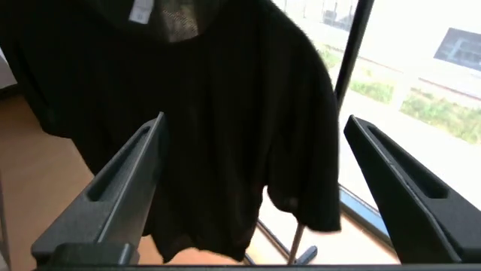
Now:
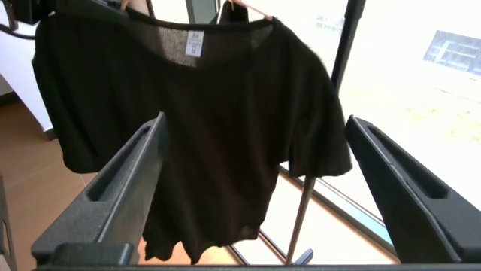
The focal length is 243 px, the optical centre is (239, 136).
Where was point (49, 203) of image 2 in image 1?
[55, 195]
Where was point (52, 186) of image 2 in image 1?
[58, 179]
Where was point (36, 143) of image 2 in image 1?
[44, 136]
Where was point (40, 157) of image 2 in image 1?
[48, 150]
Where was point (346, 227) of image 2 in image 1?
[351, 226]
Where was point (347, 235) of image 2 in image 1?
[351, 234]
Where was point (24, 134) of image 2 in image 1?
[32, 127]
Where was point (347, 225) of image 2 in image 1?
[351, 224]
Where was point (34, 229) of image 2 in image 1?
[41, 220]
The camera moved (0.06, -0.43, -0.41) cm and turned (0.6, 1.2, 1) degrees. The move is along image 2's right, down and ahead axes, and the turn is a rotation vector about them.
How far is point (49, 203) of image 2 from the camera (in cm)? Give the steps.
Same point in image 1: (55, 195)
Lens distortion: small
With the camera's turn undone = (55, 195) rotated by (-0.6, -1.2, -1) degrees = (47, 202)
Parallax in x = 47 - 49 = -2 px, too small to triangulate
Depth ≈ 133.3 cm
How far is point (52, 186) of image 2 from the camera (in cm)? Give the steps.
Same point in image 1: (58, 179)
Lens distortion: small
With the camera's turn undone = (58, 179) rotated by (-0.6, -1.2, -1) degrees = (50, 186)
Parallax in x = 50 - 52 = -2 px, too small to triangulate
Depth ≈ 141.8 cm
